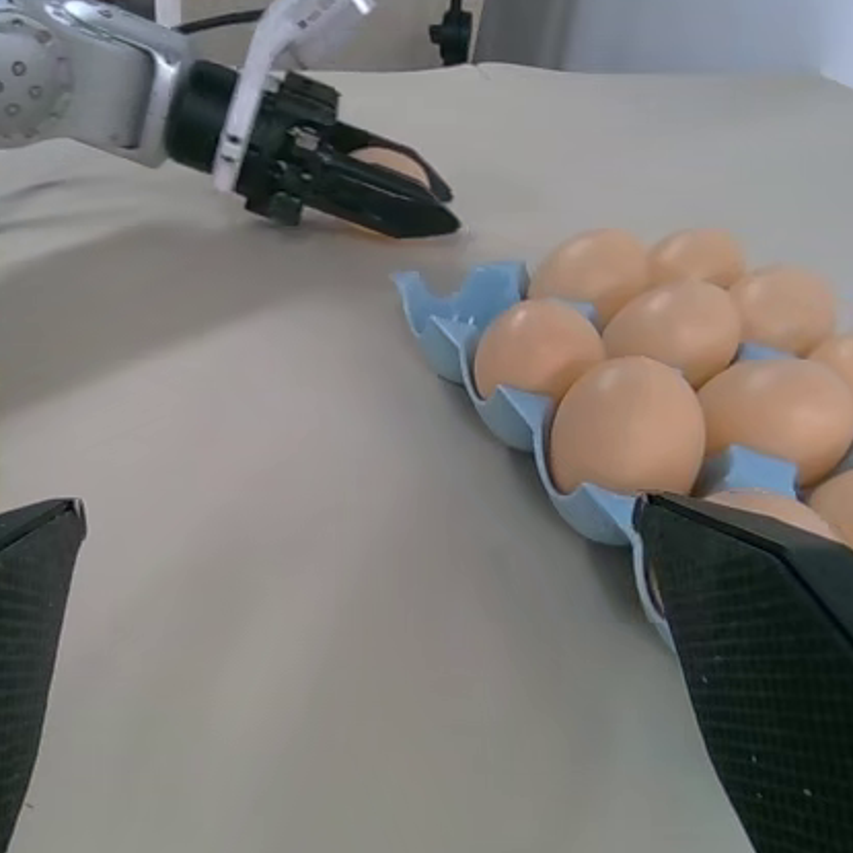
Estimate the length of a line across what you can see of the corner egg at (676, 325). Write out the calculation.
Physical span ≈ 3.7 cm
Edge pixels: (626, 308), (736, 346)
Span in the image = √((736 - 626)² + (346 - 308)²) = 116 px
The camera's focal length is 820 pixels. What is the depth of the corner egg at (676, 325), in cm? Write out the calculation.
Distance from the camera = focal length · physical span / span in the image = 820 · 3.7 / 116 = 26.2 cm
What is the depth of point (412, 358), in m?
0.328
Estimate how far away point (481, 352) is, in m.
0.263
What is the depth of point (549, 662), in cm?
21.2
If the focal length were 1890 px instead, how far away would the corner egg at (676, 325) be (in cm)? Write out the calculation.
Distance from the camera = focal length · physical span / span in the image = 1890 · 3.7 / 116 = 60.3 cm
